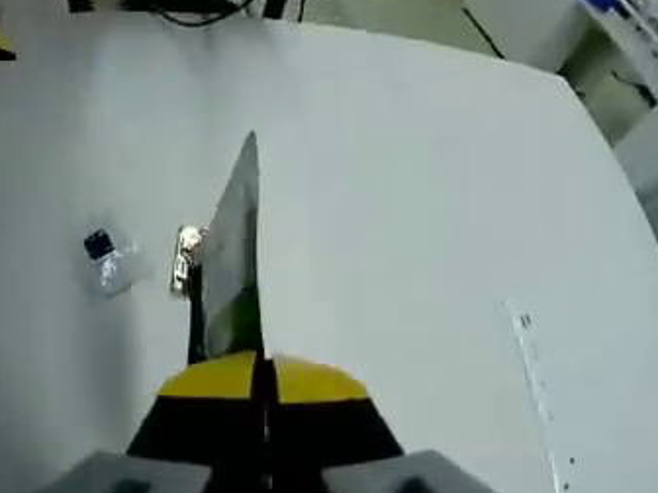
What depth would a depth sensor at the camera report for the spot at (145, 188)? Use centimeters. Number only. 34.4
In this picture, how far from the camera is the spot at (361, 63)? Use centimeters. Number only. 54.5
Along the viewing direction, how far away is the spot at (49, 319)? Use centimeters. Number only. 26.4
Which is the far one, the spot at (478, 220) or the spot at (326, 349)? spot at (478, 220)
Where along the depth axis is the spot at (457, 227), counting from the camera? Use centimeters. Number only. 47.2
